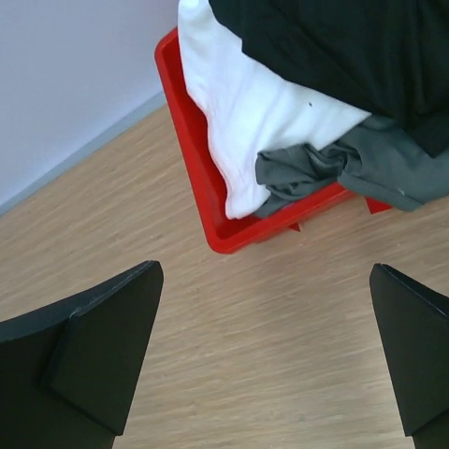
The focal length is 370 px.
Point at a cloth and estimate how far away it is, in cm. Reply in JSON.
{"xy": [375, 161], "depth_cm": 27.8}
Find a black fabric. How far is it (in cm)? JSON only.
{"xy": [411, 61], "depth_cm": 23.7}
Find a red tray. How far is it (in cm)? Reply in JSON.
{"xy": [227, 236], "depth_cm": 36.6}
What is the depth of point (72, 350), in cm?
8.4
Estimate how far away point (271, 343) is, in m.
0.405
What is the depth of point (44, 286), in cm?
61.4
